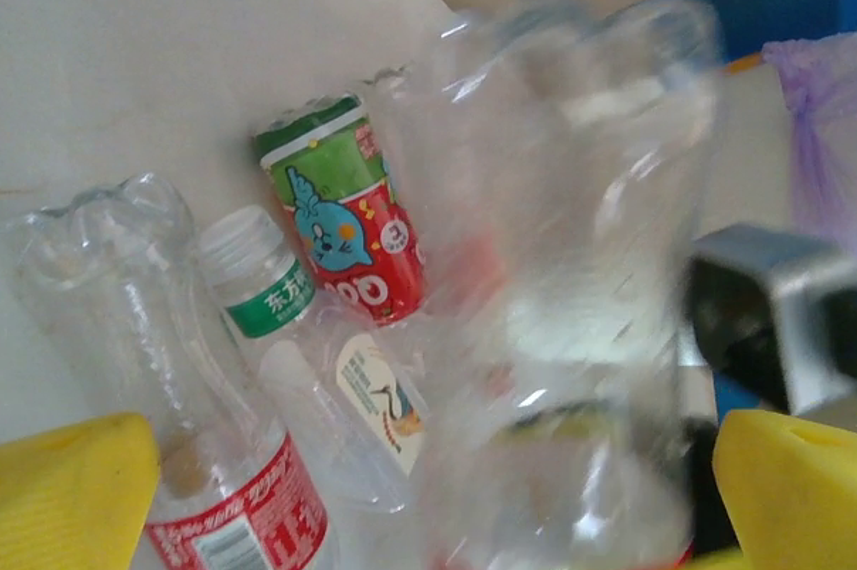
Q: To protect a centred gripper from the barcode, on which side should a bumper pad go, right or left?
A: left
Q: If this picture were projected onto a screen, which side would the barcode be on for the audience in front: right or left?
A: left
